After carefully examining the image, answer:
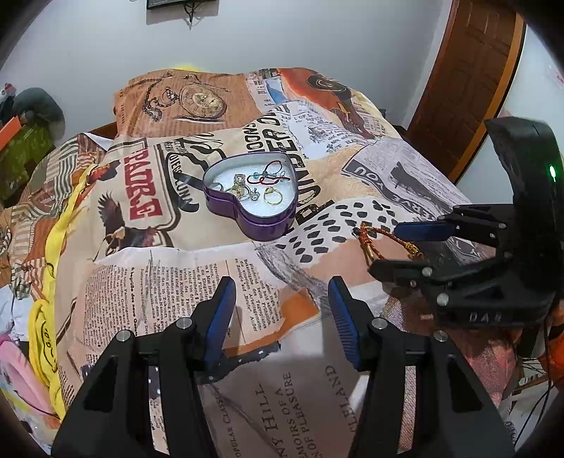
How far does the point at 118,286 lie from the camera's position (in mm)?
143

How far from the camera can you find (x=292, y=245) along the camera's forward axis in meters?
0.198

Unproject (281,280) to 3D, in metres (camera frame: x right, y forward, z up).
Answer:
(-0.001, 0.177, -0.044)

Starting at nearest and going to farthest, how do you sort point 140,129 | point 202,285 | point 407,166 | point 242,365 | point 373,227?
point 242,365, point 202,285, point 373,227, point 407,166, point 140,129

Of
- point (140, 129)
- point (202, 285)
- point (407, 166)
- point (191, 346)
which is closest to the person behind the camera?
point (191, 346)

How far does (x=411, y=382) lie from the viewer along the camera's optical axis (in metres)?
0.087

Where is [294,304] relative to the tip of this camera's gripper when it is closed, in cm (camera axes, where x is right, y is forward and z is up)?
(0.8, 1.6, -2.0)

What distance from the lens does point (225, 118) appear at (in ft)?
1.540

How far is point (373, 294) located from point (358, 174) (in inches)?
6.11

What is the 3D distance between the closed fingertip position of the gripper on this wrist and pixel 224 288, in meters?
0.039

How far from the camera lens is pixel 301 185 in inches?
10.22

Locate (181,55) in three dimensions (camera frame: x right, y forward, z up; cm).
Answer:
(-58.7, 86.0, 99.5)

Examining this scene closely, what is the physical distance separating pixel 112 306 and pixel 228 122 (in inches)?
18.05

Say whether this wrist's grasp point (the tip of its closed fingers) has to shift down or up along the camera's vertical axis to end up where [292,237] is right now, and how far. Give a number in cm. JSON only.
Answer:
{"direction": "up", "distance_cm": 2.4}

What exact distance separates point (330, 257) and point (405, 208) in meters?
0.120

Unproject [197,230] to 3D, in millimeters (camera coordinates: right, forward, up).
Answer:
(-85, 206, -4)

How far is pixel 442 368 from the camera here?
4.0 cm

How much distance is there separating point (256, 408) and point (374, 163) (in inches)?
11.92

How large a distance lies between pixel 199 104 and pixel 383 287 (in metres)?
0.530

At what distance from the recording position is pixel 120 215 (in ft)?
0.607

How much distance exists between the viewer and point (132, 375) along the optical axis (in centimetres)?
4.5

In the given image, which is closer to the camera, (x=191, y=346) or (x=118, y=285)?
(x=191, y=346)

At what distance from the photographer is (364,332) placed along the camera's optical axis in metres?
0.066

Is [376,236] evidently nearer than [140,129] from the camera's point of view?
Yes

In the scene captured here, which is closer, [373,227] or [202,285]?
[202,285]

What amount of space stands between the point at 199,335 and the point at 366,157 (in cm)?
28.6

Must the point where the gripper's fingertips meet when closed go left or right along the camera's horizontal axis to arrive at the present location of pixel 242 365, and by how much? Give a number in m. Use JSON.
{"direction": "left", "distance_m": 0.027}
